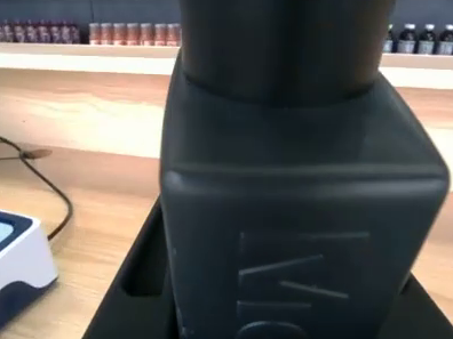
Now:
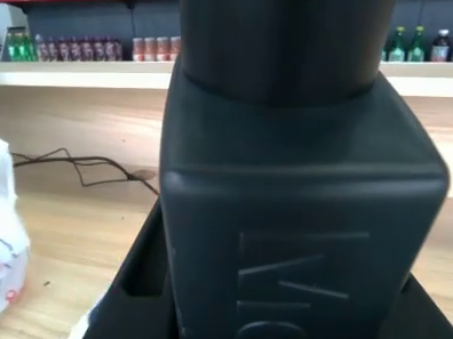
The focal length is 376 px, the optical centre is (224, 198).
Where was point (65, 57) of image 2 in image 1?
[21, 40]
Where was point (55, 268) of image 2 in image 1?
out of view
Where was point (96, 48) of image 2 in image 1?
[52, 32]
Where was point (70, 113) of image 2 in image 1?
out of view
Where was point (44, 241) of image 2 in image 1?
out of view
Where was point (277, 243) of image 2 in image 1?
on the gripper
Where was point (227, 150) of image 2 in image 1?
on the gripper
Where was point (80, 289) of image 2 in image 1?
out of view
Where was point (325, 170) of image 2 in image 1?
on the gripper
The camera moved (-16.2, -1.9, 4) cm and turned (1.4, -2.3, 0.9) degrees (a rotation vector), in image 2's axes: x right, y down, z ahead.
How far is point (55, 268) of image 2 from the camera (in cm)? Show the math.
Same point in image 1: out of view, so can't triangulate
Depth by eye ≈ 39.8 cm
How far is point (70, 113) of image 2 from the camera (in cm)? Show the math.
Same point in image 1: out of view, so can't triangulate
Depth by eye ≈ 65.2 cm
